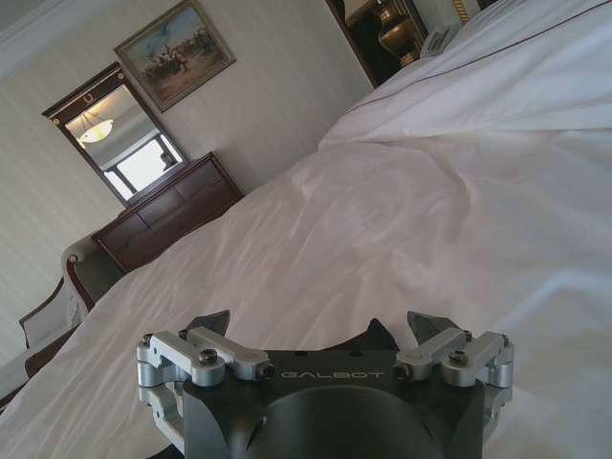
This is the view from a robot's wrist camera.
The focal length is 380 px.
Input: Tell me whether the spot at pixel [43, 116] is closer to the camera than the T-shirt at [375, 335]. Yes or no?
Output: No.
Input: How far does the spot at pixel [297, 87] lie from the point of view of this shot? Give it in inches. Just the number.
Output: 130.9
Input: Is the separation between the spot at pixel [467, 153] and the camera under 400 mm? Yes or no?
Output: No.
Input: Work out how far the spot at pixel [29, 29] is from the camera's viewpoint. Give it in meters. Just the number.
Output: 2.867
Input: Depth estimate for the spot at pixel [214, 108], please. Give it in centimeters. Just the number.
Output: 324.9
